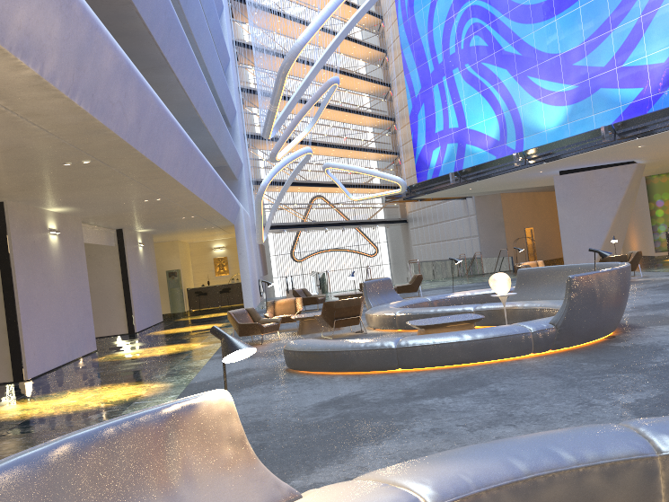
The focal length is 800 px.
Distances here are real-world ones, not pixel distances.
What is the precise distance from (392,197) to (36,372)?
27327mm

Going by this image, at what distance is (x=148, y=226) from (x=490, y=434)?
70.8ft

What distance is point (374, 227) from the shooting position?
6021 centimetres

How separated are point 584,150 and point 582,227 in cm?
587

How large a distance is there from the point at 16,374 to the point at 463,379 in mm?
9331

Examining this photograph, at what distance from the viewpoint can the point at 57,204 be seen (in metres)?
16.6

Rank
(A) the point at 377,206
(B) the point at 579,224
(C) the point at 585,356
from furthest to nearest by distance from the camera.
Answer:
1. (A) the point at 377,206
2. (B) the point at 579,224
3. (C) the point at 585,356

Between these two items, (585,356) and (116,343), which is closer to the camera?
(585,356)

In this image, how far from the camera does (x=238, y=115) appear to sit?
3930cm

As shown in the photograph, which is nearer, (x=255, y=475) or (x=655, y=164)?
(x=255, y=475)

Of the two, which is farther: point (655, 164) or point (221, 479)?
point (655, 164)

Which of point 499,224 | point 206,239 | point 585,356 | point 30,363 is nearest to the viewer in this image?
point 585,356

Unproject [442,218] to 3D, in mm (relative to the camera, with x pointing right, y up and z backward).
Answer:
(6987, 2099, -52117)

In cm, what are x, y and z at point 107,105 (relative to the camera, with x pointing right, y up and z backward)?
(-261, 167, -907)

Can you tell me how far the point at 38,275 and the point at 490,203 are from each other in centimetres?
3375

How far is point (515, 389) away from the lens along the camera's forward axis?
328 inches

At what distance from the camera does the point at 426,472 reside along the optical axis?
4.07 m

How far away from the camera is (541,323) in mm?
10553

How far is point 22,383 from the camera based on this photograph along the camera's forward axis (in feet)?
47.4

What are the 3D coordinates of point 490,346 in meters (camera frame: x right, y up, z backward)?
(1.99, -1.21, -10.24)

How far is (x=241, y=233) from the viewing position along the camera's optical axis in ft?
103

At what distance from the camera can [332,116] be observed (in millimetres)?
54911

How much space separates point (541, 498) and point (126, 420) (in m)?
2.13
